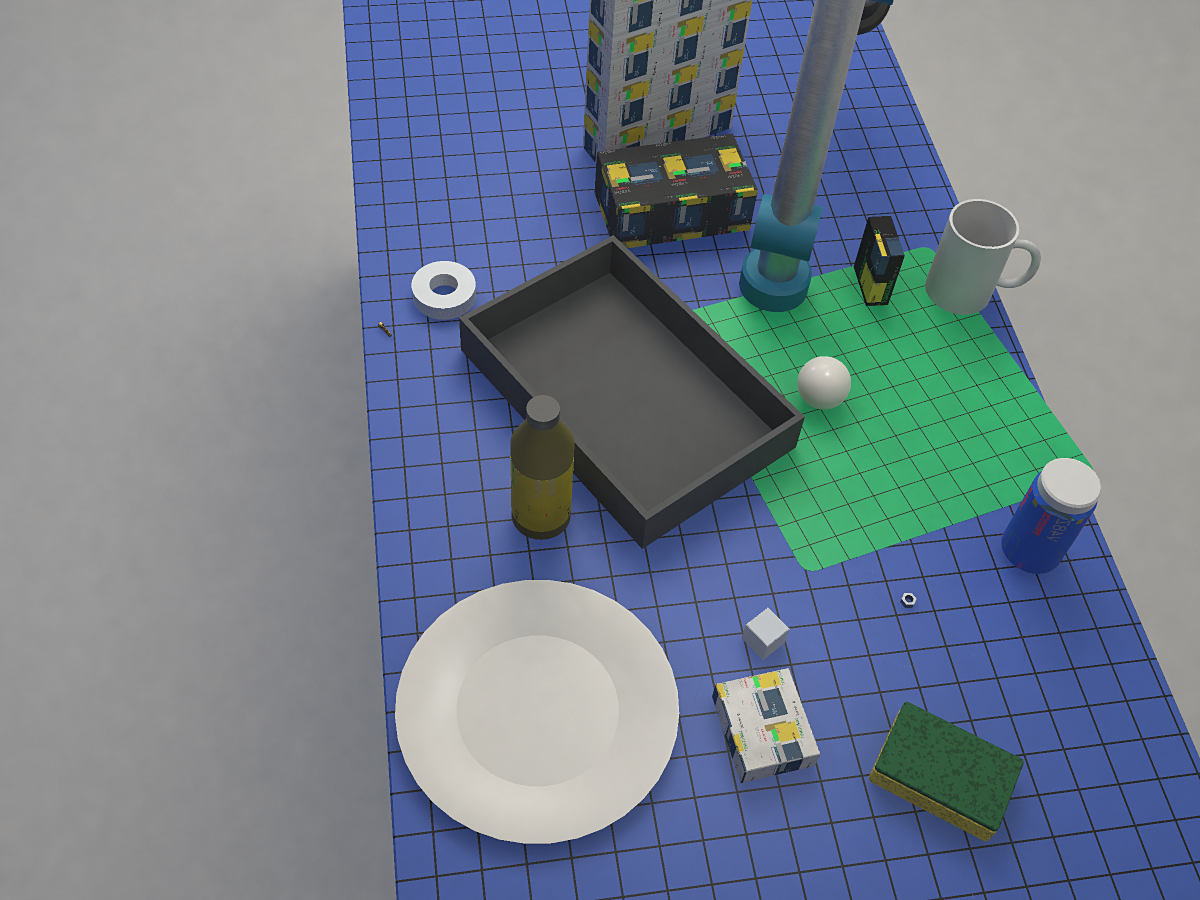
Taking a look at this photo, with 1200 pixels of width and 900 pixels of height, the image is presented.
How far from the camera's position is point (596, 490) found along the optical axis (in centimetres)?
131.2

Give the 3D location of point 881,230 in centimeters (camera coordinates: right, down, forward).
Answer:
(31.3, -24.4, 144.9)

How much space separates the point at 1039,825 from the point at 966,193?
1.855 metres

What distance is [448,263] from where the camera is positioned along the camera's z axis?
147.6 cm

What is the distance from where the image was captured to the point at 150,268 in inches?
98.79

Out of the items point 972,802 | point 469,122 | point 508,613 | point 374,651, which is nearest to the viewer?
point 972,802

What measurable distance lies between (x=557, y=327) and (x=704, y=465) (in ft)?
0.785

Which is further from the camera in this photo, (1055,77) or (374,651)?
(1055,77)

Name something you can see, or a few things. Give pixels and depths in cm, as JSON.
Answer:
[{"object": "jar", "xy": [1051, 515], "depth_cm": 121.3}, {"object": "sponge", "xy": [947, 771], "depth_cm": 113.8}]

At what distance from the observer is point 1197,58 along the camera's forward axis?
3.041 meters

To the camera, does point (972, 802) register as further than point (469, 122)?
No

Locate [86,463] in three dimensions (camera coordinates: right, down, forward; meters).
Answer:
(-0.885, 0.023, 2.244)

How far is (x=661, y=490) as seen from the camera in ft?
4.361

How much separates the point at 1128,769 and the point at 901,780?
0.223 m

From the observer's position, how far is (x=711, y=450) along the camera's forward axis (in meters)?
1.361

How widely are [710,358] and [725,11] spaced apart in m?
0.414

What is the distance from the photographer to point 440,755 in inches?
45.17

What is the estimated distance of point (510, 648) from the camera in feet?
3.996
